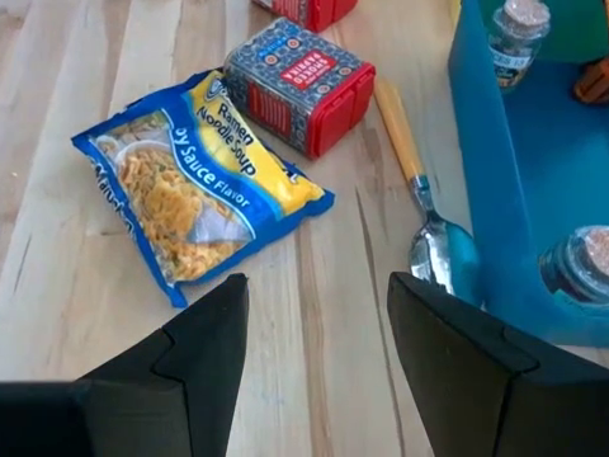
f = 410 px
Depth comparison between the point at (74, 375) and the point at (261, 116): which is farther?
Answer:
The point at (261, 116) is farther.
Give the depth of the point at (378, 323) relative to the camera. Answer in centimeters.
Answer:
I'd estimate 23.6 centimeters.
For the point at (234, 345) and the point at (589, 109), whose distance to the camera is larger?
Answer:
The point at (589, 109) is deeper.
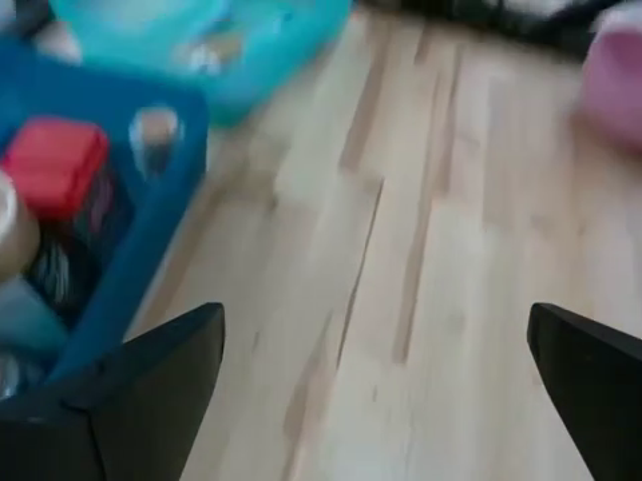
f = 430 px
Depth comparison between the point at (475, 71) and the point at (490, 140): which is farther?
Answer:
The point at (475, 71) is farther.
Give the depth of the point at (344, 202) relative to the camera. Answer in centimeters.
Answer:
I'd estimate 35.7 centimeters.
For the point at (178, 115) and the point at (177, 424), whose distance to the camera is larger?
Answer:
The point at (178, 115) is deeper.
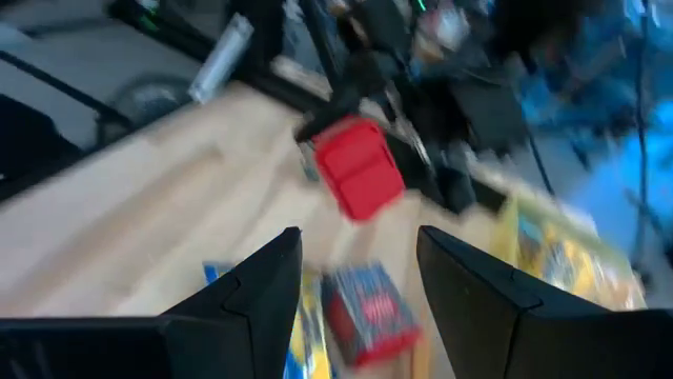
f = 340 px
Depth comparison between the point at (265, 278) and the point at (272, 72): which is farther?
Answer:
The point at (272, 72) is farther.
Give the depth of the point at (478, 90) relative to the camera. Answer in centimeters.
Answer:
I'd estimate 21.7 centimeters.
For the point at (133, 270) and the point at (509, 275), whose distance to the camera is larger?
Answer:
The point at (133, 270) is deeper.
